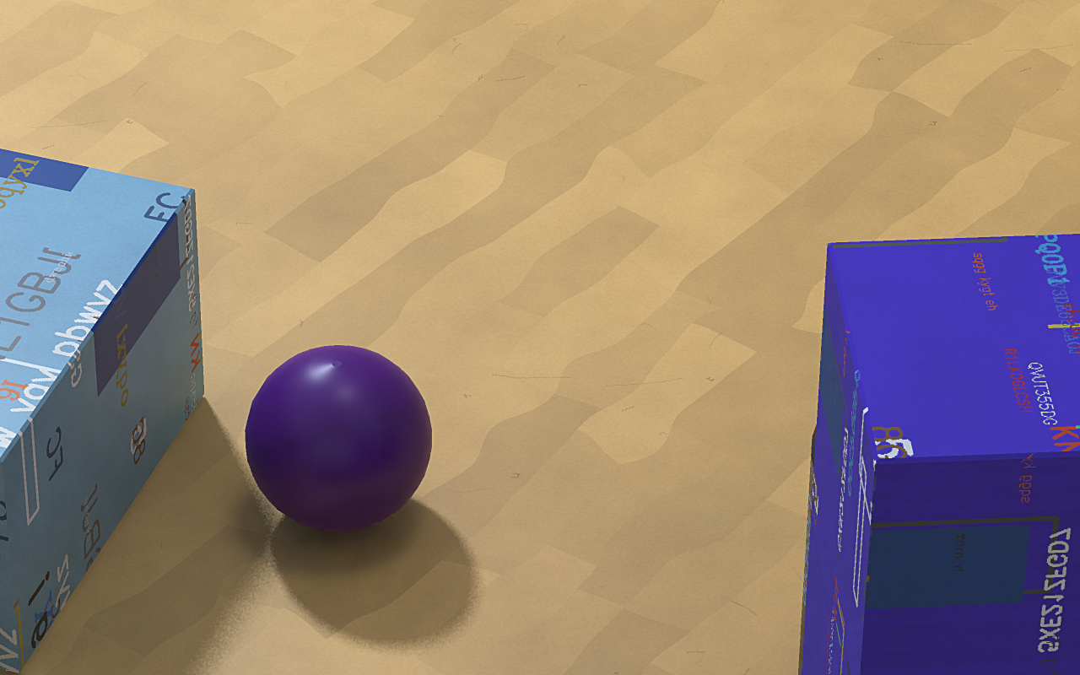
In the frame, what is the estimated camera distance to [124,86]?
132.2cm

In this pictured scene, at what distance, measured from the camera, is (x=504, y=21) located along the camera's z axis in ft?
4.438

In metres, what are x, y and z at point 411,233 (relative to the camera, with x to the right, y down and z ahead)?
(-0.037, -0.030, 1.263)

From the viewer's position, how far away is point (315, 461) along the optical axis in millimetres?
1125

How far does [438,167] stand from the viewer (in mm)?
1290

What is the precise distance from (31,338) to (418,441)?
0.104 metres

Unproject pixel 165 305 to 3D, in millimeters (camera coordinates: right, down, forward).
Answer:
(-98, -8, 1157)

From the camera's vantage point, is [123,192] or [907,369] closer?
[907,369]

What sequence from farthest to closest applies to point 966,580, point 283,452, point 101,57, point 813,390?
1. point 101,57
2. point 813,390
3. point 283,452
4. point 966,580

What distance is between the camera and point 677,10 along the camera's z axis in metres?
1.359

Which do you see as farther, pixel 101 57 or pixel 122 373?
pixel 101 57

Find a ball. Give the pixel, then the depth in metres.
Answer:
[338,438], 1.123 metres

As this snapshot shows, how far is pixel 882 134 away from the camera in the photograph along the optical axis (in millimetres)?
1306

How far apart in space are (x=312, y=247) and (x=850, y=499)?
1.315 feet

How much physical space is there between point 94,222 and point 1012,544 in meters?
0.362

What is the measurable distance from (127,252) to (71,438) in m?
0.055

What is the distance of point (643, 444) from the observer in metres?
1.186

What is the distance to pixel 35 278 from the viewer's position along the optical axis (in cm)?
112.7
